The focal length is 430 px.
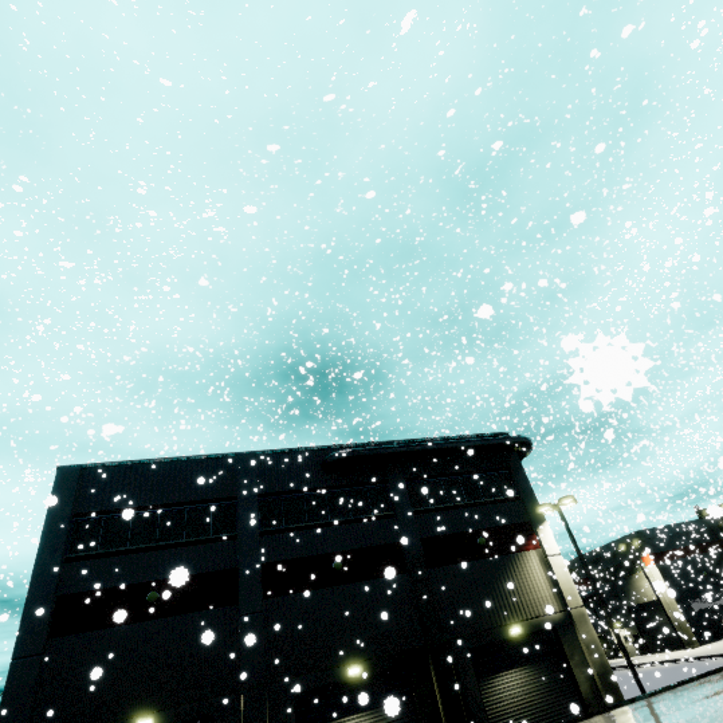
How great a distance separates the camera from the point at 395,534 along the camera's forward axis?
22479mm

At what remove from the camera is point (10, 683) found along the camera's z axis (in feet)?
52.2

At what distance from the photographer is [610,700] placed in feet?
35.6

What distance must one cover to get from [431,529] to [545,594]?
6.63m

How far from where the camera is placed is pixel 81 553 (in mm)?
18994

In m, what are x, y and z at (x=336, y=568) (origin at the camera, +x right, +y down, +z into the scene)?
(-1.18, 9.89, 20.72)

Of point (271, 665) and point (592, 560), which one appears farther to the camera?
point (592, 560)

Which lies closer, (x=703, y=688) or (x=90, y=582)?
(x=703, y=688)

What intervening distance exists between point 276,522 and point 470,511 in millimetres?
10630

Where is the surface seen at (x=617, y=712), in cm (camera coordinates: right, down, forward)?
(187, 257, 316)

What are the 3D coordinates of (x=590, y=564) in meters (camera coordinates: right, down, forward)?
(29.14, 25.84, 54.45)

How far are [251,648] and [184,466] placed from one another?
8857 millimetres

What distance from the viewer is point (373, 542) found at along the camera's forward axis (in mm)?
21977

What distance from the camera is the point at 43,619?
56.3 feet

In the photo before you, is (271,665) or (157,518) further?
(157,518)

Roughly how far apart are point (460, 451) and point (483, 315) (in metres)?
22.3

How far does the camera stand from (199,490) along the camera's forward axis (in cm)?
2159

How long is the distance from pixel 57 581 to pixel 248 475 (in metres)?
8.50

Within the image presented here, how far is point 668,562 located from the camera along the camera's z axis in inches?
275

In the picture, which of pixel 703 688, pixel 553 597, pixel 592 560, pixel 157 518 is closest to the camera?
pixel 703 688

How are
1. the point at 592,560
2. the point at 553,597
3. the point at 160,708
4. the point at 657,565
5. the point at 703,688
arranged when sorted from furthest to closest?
1. the point at 592,560
2. the point at 657,565
3. the point at 553,597
4. the point at 160,708
5. the point at 703,688

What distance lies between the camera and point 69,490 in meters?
20.1

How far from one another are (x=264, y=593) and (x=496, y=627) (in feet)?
36.3
